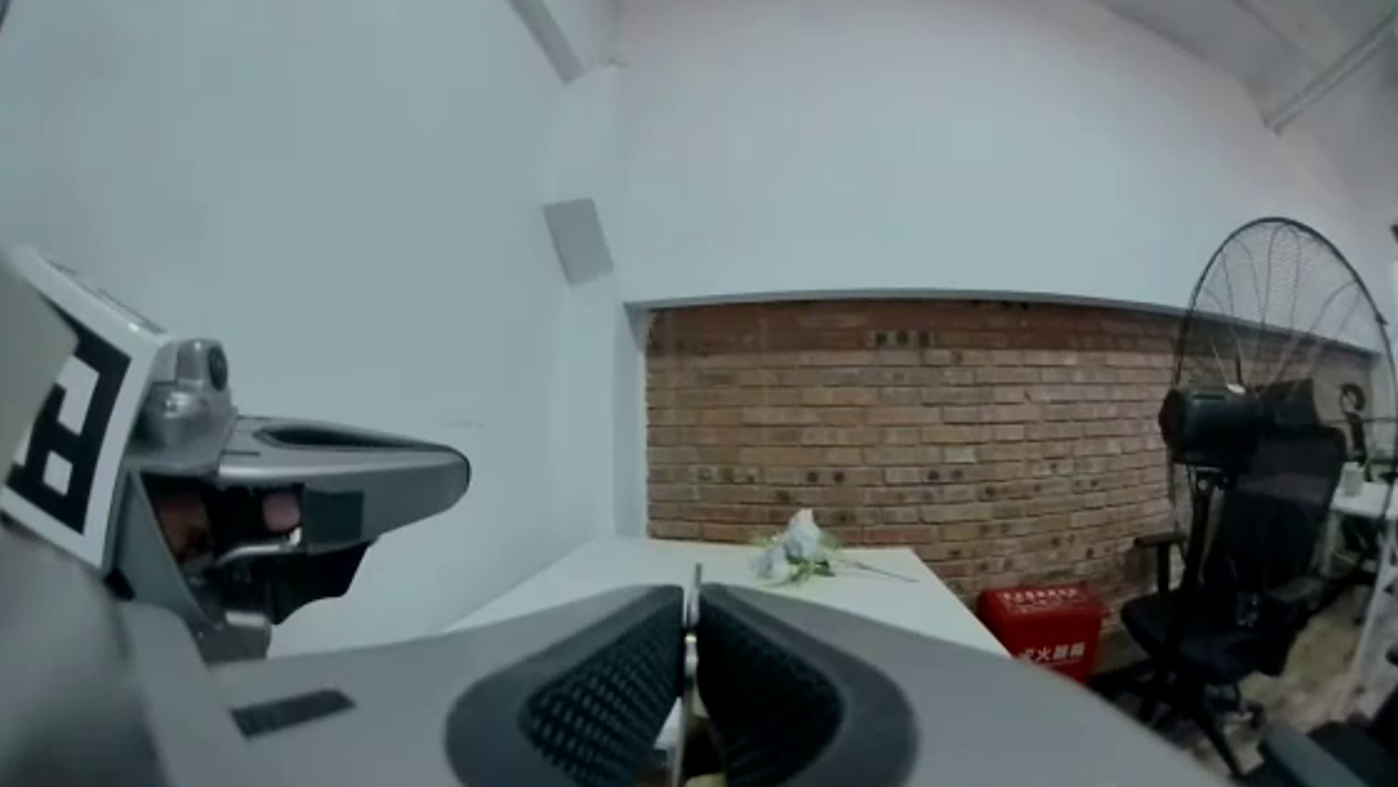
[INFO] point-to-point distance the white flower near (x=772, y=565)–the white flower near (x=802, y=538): 0.08 meters.
